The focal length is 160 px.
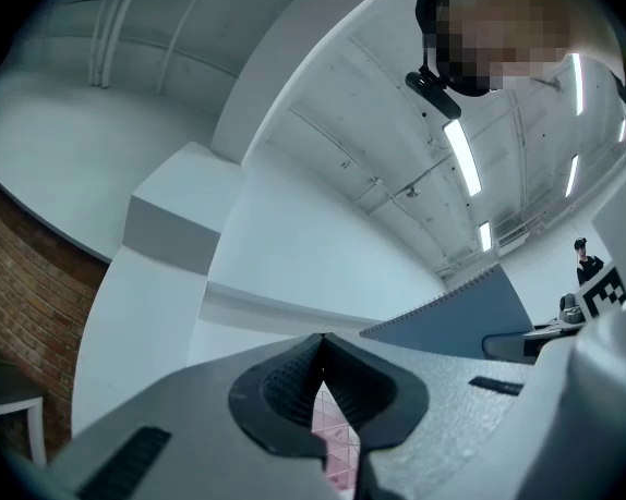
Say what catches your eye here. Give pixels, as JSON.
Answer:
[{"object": "pink organizer", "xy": [339, 438]}, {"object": "notebook", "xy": [481, 314]}]

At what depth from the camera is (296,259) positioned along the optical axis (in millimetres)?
1083

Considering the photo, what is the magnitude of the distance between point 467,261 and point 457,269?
1.235ft

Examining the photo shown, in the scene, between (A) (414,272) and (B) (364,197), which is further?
(A) (414,272)

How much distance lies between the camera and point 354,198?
226.2cm

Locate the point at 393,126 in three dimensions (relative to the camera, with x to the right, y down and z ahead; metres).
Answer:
(0.954, -1.500, 1.599)

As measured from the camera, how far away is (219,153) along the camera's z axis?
83.9 centimetres

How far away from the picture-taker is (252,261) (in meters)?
0.873

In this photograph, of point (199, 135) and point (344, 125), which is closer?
point (199, 135)

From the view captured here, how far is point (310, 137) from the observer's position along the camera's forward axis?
1628 millimetres

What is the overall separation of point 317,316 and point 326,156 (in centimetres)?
173.0

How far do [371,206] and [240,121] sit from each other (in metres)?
2.082

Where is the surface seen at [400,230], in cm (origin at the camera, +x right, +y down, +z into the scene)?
(157.7, -36.0, 273.5)

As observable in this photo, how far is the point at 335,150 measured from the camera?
174.0 centimetres

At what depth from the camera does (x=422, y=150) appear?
176.2 centimetres

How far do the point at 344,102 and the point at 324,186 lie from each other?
1.013 m

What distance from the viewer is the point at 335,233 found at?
1566mm

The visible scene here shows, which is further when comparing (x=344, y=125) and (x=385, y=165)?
(x=385, y=165)
